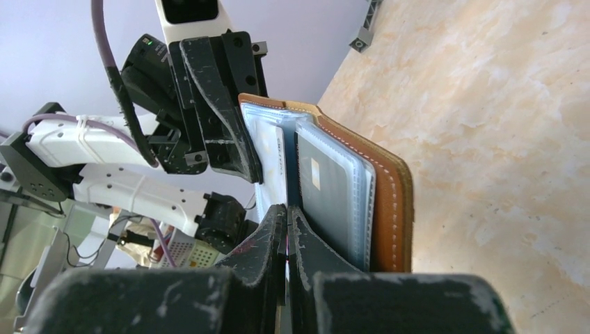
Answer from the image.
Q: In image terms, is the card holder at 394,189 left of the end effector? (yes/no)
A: no
